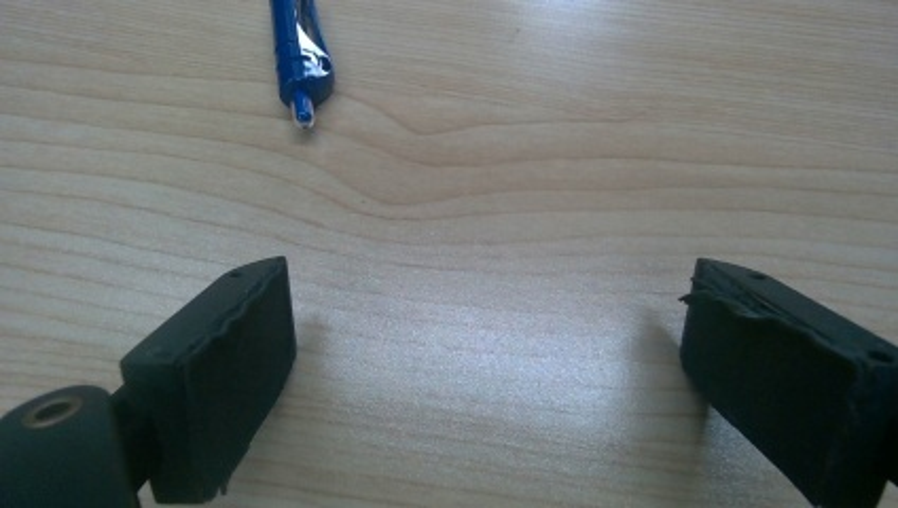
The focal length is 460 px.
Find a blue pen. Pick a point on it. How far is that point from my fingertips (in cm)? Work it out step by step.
Where the fingertips would meet: pixel (484, 280), depth ≈ 11.2 cm
Blue pen: pixel (301, 49), depth ≈ 13.5 cm
Forward = object depth − fingertip depth = 13.5 − 11.2 = 2.3 cm
Right of the fingertips ≈ -5.2 cm
Down from the fingertips ≈ -6.7 cm
Straight-line distance = √(forward² + right² + down²) = √(2.3² + (-5.2)² + (-6.7)²) = 8.8 cm
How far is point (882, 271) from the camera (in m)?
0.112
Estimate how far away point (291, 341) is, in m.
0.094
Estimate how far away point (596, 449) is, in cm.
9.4
